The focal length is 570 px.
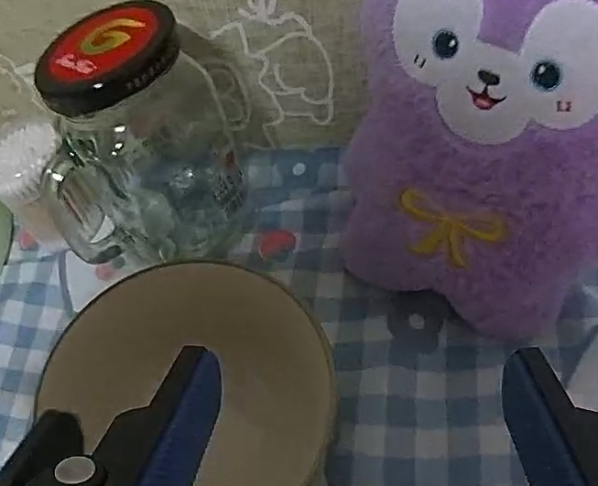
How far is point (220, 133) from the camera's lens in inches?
10.84

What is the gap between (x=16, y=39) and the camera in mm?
312

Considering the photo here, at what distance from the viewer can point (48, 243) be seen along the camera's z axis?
1.162 feet

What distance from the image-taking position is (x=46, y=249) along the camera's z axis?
35.4 centimetres

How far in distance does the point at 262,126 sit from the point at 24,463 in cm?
27.4

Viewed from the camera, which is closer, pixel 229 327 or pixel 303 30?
pixel 229 327

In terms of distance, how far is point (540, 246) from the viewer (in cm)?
21.6

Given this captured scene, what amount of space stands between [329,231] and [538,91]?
16.2 centimetres

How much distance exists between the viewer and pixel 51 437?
0.394 feet

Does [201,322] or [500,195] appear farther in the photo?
[201,322]

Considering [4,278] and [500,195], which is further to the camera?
[4,278]

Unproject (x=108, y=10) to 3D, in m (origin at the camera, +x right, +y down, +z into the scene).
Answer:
(-0.097, -0.113, 0.253)

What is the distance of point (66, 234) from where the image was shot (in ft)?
0.906

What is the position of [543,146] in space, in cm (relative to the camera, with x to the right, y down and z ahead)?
(9.0, -3.5, 19.3)

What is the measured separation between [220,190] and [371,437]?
145mm

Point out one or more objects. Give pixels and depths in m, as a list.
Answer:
- bowl (264, 339): 0.232 m

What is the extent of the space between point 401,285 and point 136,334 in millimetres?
127

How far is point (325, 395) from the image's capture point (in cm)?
19.9
